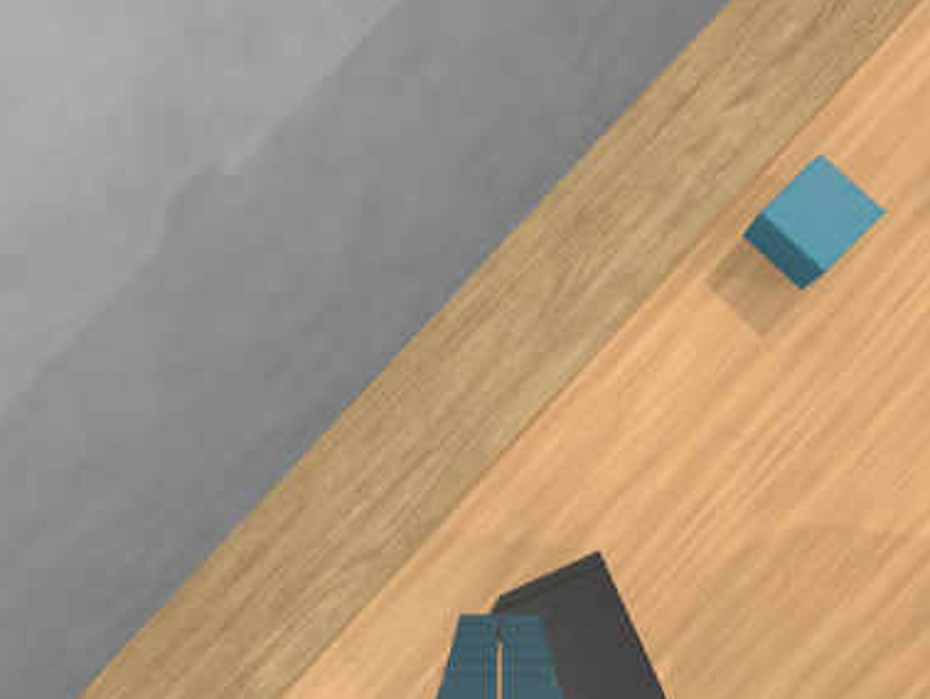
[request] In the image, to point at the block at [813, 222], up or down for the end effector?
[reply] up
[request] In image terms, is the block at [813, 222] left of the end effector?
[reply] no
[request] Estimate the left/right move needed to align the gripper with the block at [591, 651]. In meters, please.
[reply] right by 0.022
